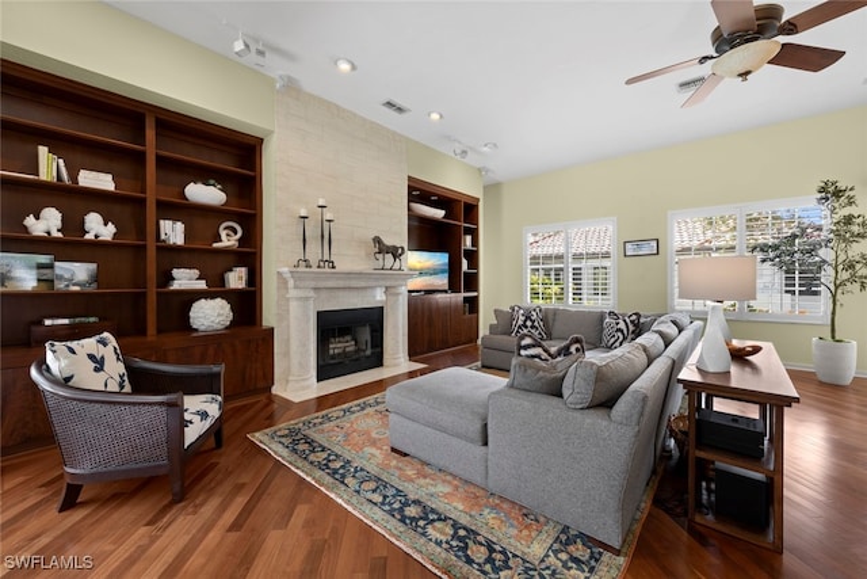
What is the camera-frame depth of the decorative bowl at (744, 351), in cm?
223.5
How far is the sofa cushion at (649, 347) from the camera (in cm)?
228.1
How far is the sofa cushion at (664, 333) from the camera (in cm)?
281.4
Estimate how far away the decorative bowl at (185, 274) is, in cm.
335.9
